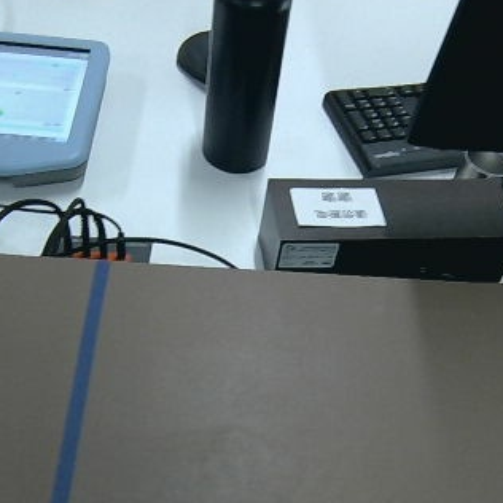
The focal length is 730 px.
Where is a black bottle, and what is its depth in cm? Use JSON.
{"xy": [252, 8], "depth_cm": 62.8}
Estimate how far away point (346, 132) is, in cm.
81.1
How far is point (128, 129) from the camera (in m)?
0.785
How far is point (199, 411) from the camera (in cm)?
46.7
